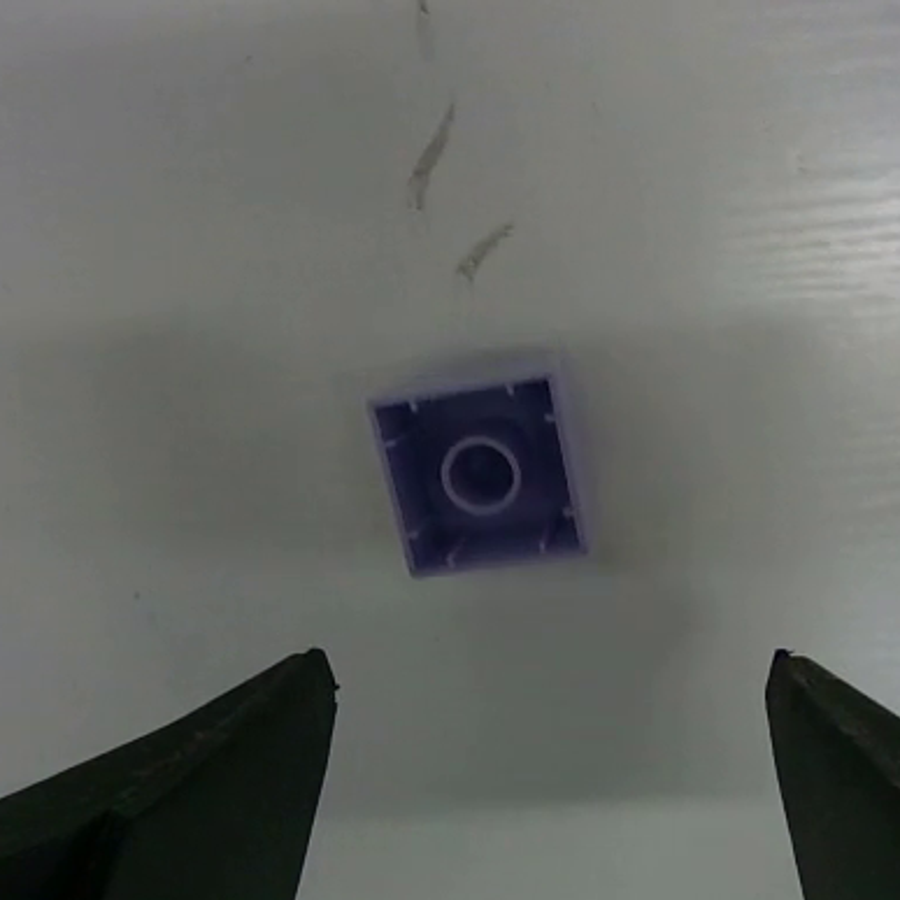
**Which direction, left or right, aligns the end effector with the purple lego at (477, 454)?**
left

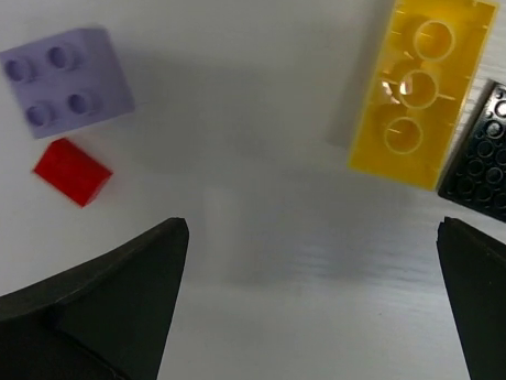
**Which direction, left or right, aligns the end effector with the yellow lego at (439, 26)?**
right

